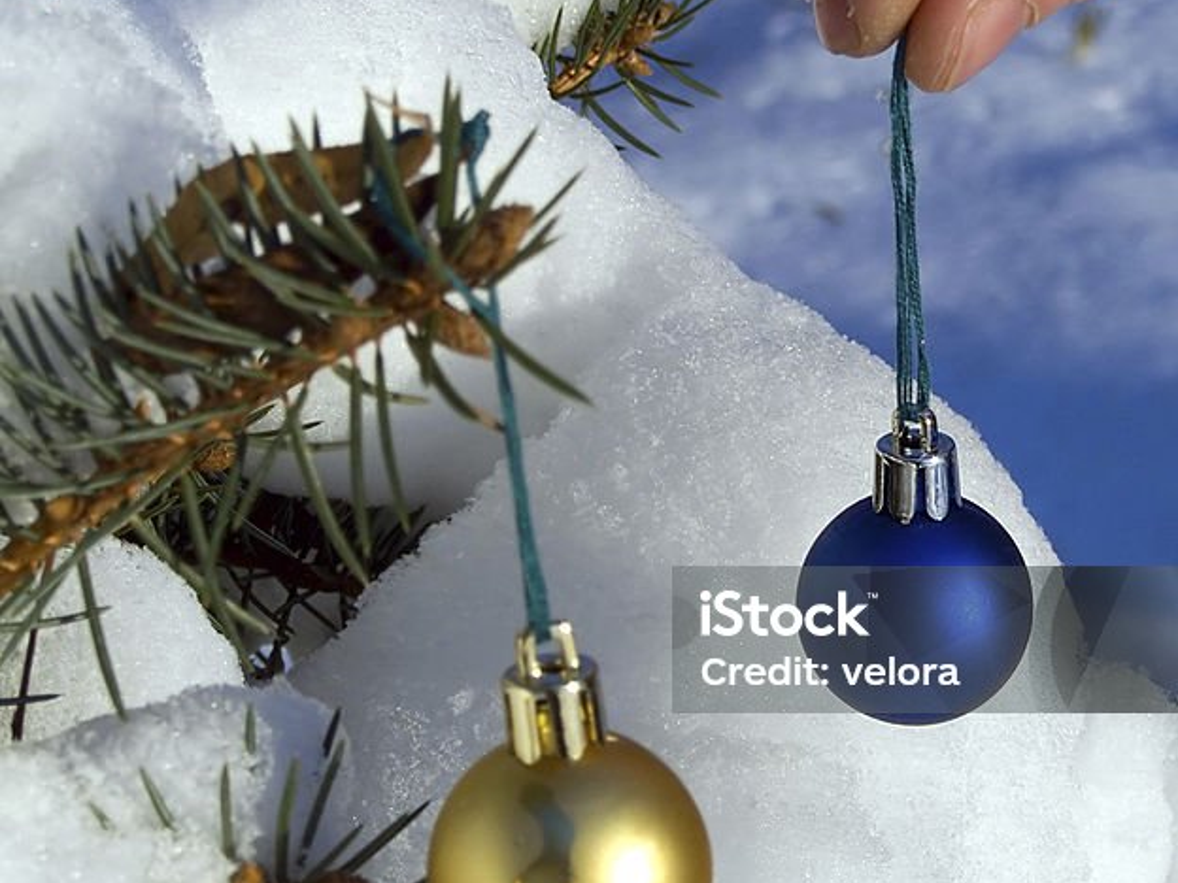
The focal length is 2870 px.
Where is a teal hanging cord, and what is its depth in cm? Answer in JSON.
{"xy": [499, 370], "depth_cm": 29.1}
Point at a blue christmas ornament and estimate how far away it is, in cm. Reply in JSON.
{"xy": [912, 587], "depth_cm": 37.7}
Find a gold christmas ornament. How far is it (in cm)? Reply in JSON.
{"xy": [567, 851], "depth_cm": 30.5}
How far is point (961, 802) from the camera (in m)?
0.355
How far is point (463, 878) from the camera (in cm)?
30.7
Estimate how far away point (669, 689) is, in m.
0.351
